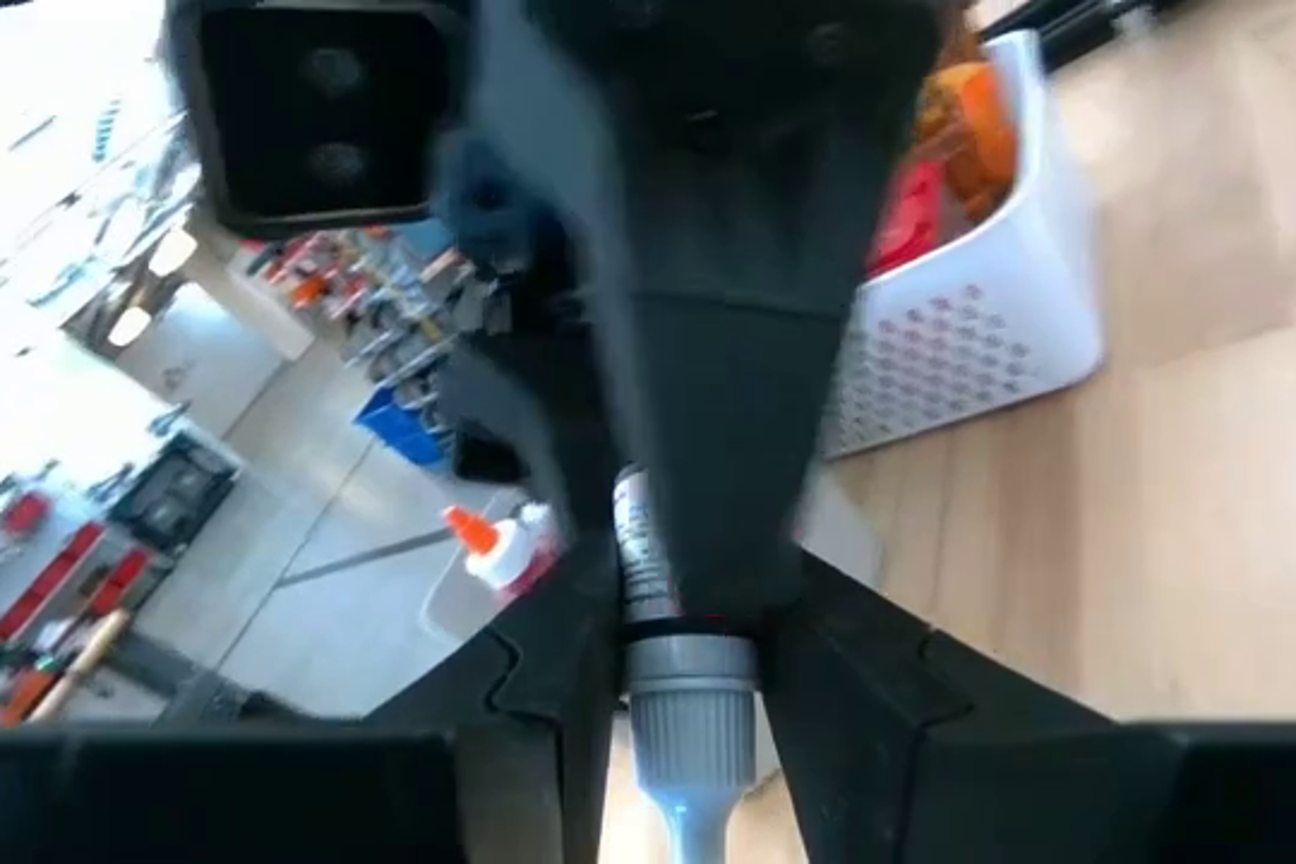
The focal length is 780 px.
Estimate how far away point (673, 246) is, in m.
0.09
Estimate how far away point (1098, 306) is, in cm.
30.3
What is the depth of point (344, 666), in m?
3.04
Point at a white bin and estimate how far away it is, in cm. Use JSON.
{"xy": [975, 325], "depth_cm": 28.2}
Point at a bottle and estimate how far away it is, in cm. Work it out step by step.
Position in the image: (510, 543)
Edge pixels: (500, 522), (502, 597)
Span in the image = sqrt((502 - 500)^2 + (597 - 522)^2) = 75 px
True span ≈ 3.3 cm
Distance = focal length * true span / span in the image = 780 * 3.3 / 75 = 34.3 cm
